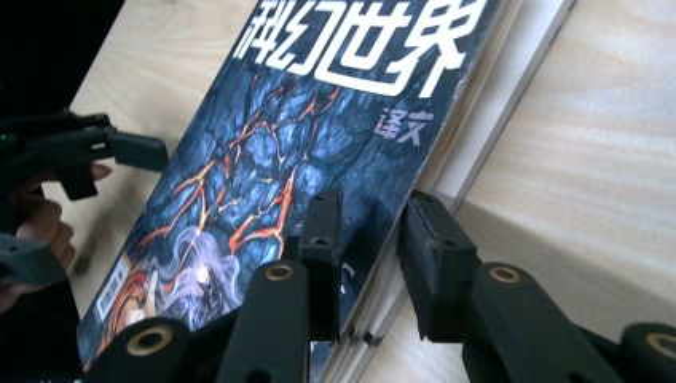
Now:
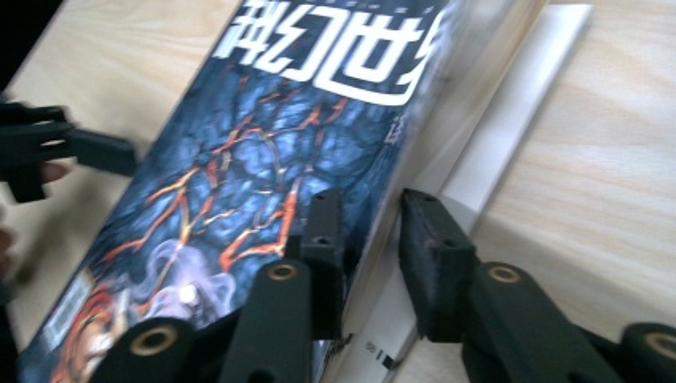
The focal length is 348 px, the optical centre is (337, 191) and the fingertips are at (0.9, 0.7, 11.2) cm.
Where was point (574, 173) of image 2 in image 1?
[559, 139]
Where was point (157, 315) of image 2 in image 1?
[179, 292]
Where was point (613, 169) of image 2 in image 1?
[599, 127]
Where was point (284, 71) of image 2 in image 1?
[289, 66]
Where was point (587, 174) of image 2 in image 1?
[573, 137]
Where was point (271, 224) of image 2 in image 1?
[272, 209]
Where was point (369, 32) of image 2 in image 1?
[362, 21]
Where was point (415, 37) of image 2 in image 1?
[403, 23]
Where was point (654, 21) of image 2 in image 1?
out of view
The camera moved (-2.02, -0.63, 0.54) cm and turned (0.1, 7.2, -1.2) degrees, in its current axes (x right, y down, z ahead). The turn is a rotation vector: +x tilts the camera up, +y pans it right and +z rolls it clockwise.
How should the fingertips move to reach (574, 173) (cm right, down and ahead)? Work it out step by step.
Match in image 1: (559, 139)
Lens distortion: small
Without the rotation = (559, 139) rotated by (-0.1, -7.2, 1.2) degrees = (503, 147)
Parallax in x = 503 − 574 = -71 px
Pixels from centre = 503 − 337 = 166 px
Depth = (focal length × move right − pixels from centre × move ahead) ÷ parallax = (348 × (-2.02) − 166 × 0.54) ÷ (-71) = (-702.96 − 89.64) ÷ (-71) = -792.6 ÷ (-71) = 11.2 cm
Right of the camera = (x − centre x) × depth ÷ focal length = (574 − 337) × 11.2 ÷ 348 = 7.6 cm
Down from the camera = (y − centre y) × depth ÷ focal length = (173 − 191) × 11.2 ÷ 348 = -0.6 cm
From the fingertips = (right, down, depth) − fingertips = (7.6, -0.6, 11.2) − (0.9, 0.7, 11.2) = (6.7, -1.3, 0.0) cm
Would the fingertips close on that exact spot? no
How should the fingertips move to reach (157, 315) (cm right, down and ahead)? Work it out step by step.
Match in image 1: (179, 292)
Lens distortion: small
Without the rotation = (179, 292) rotated by (-0.1, -7.2, 1.2) degrees = (120, 296)
Parallax in x = 120 − 157 = -37 px
Pixels from centre = 120 − 337 = -217 px
Depth = (focal length × move right − pixels from centre × move ahead) ÷ parallax = (348 × (-2.02) − (-217) × 0.54) ÷ (-37) = (-702.96 − (-117.18)) ÷ (-37) = -585.78 ÷ (-37) = 15.8 cm
Right of the camera = (x − centre x) × depth ÷ focal length = (157 − 337) × 15.8 ÷ 348 = -8.2 cm
Down from the camera = (y − centre y) × depth ÷ focal length = (315 − 191) × 15.8 ÷ 348 = 5.6 cm
From the fingertips = (right, down, depth) − fingertips = (-8.2, 5.6, 15.8) − (0.9, 0.7, 11.2) = (-9.1, 4.9, 4.6) cm
Would the fingertips close on that exact spot? no
